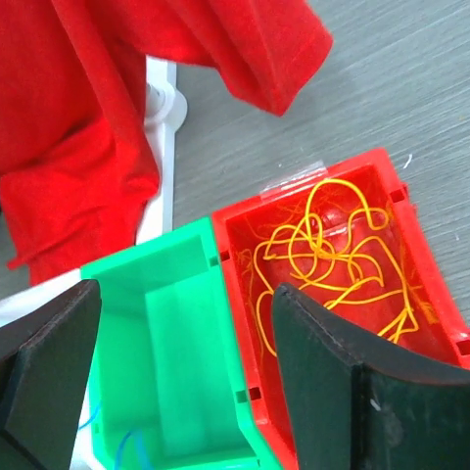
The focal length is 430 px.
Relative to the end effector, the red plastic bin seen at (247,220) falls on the right.
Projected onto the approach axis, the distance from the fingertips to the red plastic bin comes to twelve centimetres.
